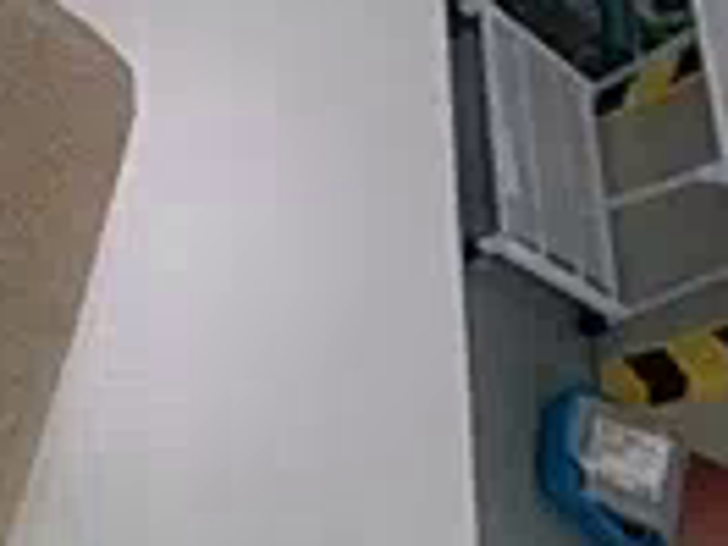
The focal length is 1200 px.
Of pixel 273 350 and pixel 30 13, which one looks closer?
pixel 30 13

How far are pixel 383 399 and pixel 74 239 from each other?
18.5cm

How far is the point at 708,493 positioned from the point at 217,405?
2342 mm

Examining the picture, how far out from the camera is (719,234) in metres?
2.284

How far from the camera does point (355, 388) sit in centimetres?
47.9

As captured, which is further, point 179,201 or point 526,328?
point 526,328

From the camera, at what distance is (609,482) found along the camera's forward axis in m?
2.092

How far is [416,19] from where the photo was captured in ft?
1.999

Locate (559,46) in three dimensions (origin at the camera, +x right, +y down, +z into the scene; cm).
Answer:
(42.0, -49.4, 263.6)

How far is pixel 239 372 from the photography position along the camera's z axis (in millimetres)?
432

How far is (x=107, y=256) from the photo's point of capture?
15.79 inches

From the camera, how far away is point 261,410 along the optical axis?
43.5 centimetres

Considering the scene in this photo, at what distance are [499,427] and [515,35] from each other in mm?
815

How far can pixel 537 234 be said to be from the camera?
2.206m

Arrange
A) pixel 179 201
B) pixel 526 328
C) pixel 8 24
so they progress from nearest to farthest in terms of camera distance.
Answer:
pixel 8 24, pixel 179 201, pixel 526 328

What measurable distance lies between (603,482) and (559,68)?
0.890 metres

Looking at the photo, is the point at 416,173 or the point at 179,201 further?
the point at 416,173

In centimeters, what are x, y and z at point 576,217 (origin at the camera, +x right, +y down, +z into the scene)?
(40.3, -10.8, 234.6)

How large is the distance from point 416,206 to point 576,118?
6.617 ft

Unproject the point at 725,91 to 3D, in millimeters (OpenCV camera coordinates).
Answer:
(579, -296, 1976)

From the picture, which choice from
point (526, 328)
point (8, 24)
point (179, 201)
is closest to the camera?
point (8, 24)

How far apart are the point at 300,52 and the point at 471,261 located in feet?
5.460

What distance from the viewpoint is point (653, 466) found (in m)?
2.112
